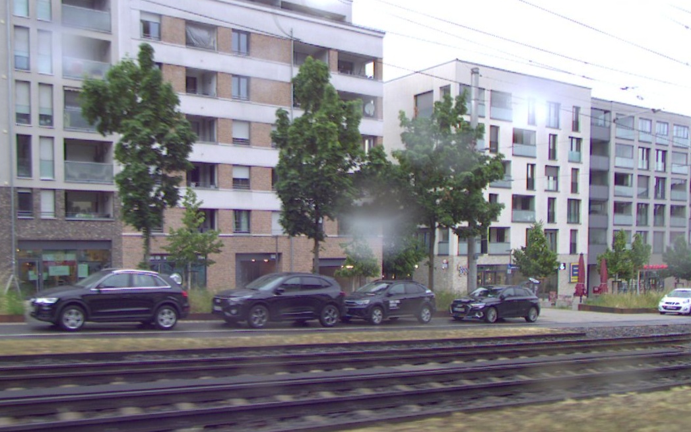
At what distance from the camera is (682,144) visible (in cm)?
8206

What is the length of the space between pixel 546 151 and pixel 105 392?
6325cm

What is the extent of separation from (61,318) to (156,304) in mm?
2622

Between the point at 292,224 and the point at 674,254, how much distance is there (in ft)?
172

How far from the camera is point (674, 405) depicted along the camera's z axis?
7.06m

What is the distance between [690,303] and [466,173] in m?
21.7

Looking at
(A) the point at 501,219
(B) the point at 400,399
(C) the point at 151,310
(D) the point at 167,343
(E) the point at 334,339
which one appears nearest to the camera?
(B) the point at 400,399

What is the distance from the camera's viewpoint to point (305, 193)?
24.3 m

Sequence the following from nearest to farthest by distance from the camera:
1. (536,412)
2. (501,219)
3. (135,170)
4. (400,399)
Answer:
(536,412) → (400,399) → (135,170) → (501,219)

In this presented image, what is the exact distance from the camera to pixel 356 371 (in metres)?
9.66

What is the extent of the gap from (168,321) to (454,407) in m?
12.7

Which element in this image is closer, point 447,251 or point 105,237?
point 105,237

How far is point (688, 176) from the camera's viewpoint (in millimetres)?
85638

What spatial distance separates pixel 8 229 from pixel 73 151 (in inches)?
269

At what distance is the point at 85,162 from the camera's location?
122ft

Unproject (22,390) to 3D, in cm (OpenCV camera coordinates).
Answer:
(-362, 186, 674)

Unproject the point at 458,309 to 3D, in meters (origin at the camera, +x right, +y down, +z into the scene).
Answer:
(4.38, 3.60, 26.39)

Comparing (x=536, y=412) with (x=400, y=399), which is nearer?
(x=536, y=412)

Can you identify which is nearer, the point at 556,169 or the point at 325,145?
the point at 325,145

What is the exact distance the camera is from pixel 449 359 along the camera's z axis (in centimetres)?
1137

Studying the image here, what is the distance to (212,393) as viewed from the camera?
7334mm

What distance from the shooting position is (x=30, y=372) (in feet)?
29.1

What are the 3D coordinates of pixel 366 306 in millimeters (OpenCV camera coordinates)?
(688, 2997, 22427)
